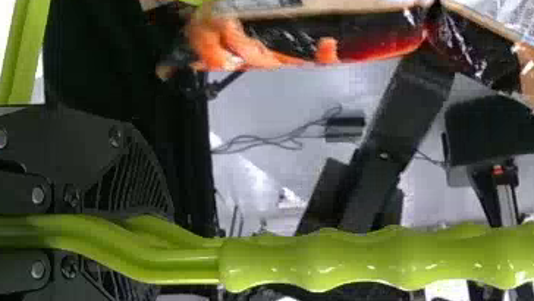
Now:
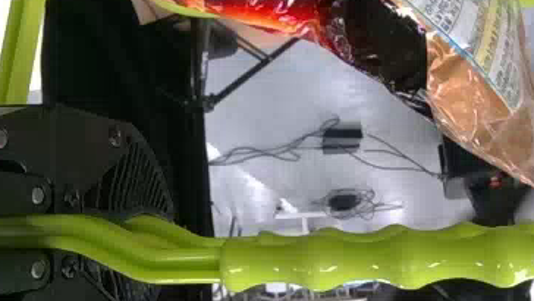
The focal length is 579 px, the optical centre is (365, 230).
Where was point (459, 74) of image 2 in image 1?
moved
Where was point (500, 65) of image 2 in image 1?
moved
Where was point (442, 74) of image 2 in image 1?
moved
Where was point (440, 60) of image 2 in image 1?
moved
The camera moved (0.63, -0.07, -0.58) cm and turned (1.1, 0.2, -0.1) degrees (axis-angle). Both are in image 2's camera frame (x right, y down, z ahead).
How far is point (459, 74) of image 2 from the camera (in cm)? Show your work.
Match in image 1: it moved, so can't triangulate
Estimated depth ~ 21.9 cm
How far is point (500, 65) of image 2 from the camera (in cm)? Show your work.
Match in image 1: it moved, so can't triangulate
Estimated depth ~ 22.8 cm
